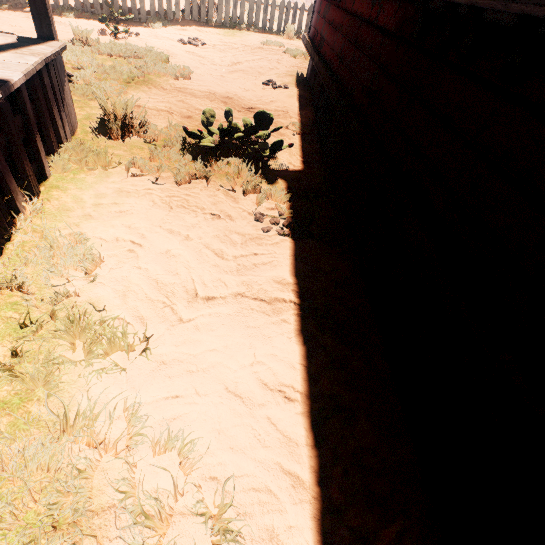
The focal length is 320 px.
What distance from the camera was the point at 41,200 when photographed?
2.61 metres

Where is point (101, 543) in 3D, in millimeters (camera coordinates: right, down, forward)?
(-699, 1104, 1278)

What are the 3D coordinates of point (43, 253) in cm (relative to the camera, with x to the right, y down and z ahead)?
(-165, -14, 226)

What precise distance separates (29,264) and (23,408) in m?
1.06

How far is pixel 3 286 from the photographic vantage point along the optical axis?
2.05 metres

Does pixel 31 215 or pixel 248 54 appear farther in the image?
pixel 248 54

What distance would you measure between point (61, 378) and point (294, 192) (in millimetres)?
2816

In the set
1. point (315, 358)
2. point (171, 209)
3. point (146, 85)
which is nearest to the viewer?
point (315, 358)

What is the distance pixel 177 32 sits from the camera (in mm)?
9222

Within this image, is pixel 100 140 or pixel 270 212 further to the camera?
pixel 100 140

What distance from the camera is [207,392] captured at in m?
1.80

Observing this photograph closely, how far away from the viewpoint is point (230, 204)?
3246 millimetres

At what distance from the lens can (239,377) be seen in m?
1.90

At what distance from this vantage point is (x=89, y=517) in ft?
4.13

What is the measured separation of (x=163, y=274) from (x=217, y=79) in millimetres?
5813

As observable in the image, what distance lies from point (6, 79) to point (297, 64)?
22.8 feet

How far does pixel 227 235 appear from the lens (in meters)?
2.91

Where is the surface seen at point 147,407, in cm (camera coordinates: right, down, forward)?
(-67, 73, 170)

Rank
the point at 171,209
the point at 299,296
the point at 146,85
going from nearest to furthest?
the point at 299,296 → the point at 171,209 → the point at 146,85

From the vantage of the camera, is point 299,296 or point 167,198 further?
point 167,198

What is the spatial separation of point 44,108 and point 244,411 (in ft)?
10.7

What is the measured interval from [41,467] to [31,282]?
46.1 inches

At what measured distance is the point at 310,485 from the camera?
157 cm
